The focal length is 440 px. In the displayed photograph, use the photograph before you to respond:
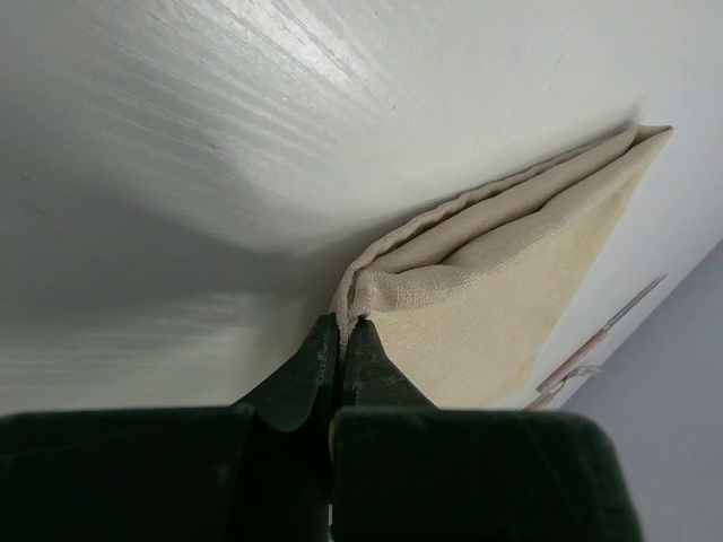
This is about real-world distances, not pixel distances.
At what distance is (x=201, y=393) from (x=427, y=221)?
0.10 metres

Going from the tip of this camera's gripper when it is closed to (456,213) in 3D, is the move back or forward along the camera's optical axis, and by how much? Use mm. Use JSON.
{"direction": "forward", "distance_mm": 28}

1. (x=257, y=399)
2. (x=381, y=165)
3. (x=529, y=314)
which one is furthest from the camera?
(x=529, y=314)

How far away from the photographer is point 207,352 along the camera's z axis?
0.482 ft

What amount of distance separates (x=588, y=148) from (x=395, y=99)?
0.13 meters

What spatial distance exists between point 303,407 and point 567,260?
0.739 ft

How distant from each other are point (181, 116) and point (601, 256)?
1.128 ft

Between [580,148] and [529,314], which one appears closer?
[580,148]

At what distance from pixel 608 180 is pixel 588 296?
225 mm

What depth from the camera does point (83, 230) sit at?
0.320ft

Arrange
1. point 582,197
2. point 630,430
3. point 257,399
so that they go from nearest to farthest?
point 257,399, point 582,197, point 630,430

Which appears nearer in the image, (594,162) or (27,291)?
(27,291)

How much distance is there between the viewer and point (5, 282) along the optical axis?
0.09m

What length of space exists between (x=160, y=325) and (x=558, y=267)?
0.22m

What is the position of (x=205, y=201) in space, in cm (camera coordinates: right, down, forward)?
(-4.0, -1.9, 11.1)

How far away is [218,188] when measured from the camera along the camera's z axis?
111 mm

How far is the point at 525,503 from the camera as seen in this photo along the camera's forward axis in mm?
30

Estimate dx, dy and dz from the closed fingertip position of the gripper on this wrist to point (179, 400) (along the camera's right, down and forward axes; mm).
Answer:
(-59, 27, 4)

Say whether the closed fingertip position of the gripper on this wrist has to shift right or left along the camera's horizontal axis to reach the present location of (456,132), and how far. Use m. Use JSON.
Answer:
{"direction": "right", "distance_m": 0.038}

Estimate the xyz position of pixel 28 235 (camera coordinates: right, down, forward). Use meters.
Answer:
(-0.070, -0.009, 0.091)

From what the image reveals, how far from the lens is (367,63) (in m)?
0.11

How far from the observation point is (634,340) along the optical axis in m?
0.77

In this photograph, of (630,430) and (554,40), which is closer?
(554,40)

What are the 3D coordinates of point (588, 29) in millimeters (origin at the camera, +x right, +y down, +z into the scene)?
(81, -90, 159)

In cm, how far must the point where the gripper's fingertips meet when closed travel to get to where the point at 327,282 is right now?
2.1

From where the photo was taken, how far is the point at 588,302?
415 millimetres

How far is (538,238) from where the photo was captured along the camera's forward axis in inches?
7.25
